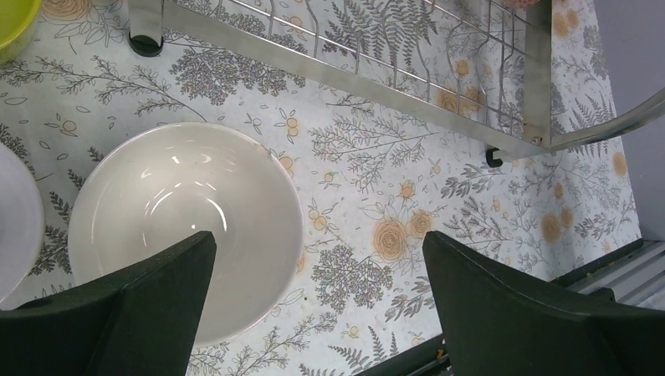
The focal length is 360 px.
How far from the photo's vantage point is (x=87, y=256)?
166 millimetres

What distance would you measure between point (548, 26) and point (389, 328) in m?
0.367

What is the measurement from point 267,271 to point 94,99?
17.2 cm

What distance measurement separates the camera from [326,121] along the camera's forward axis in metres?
0.332

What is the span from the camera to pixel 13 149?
0.223m

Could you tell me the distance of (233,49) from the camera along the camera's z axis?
9.58 inches

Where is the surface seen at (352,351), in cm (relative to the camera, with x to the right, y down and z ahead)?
(1.8, 14.6, 32.0)

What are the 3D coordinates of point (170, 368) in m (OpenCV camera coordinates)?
(-0.048, 0.053, 0.104)

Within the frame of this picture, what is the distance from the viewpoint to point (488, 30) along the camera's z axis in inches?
17.90

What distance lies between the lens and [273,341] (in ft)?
0.945

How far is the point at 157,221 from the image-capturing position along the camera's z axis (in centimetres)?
25.7

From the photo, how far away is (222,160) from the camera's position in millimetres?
222

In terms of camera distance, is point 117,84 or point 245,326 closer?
point 245,326

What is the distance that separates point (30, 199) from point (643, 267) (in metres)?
0.769

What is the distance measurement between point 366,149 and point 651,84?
56.3 centimetres

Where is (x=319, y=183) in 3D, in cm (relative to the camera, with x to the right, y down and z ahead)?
(-1.1, -0.4, 32.2)

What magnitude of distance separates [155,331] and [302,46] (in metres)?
0.289

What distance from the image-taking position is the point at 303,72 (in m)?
0.263

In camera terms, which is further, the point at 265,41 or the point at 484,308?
the point at 265,41

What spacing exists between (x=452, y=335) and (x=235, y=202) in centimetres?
18.4

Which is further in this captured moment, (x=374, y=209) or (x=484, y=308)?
(x=374, y=209)

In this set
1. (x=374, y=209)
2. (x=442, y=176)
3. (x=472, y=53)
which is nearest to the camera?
(x=374, y=209)

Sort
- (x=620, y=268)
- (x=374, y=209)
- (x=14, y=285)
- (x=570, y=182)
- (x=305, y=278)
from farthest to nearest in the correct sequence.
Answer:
1. (x=620, y=268)
2. (x=570, y=182)
3. (x=374, y=209)
4. (x=305, y=278)
5. (x=14, y=285)
